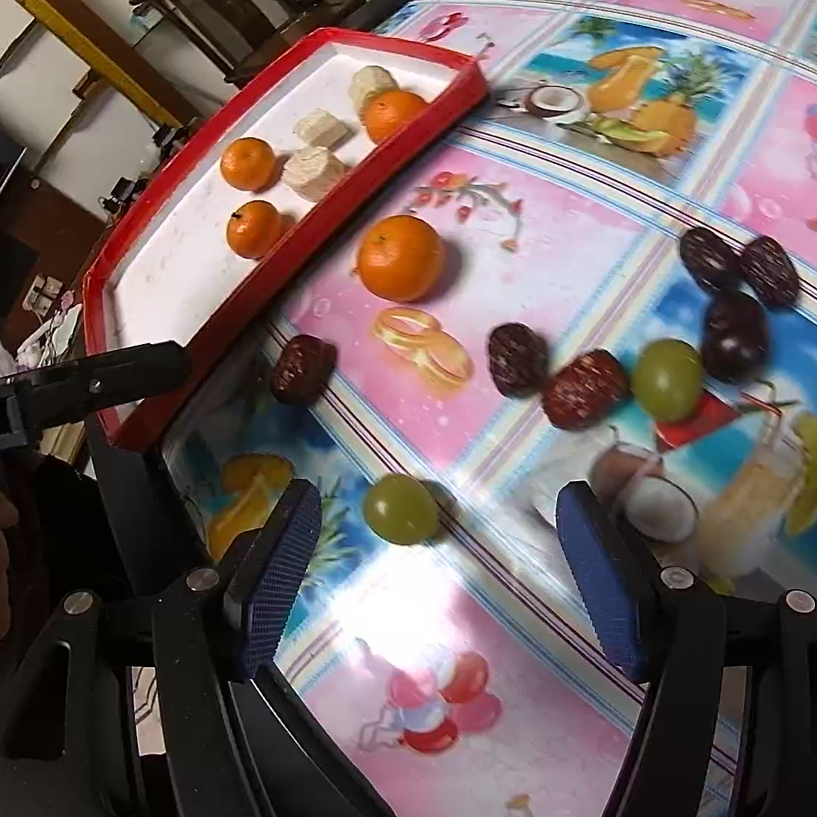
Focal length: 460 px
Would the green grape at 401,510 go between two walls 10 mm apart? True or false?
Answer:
False.
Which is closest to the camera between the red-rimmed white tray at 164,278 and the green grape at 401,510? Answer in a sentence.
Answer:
Comparing the red-rimmed white tray at 164,278 with the green grape at 401,510, the nearer to the camera is the green grape.
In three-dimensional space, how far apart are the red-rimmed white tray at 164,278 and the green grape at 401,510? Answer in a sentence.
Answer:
Measured in 3D, the distance from the red-rimmed white tray at 164,278 to the green grape at 401,510 is 261 mm.
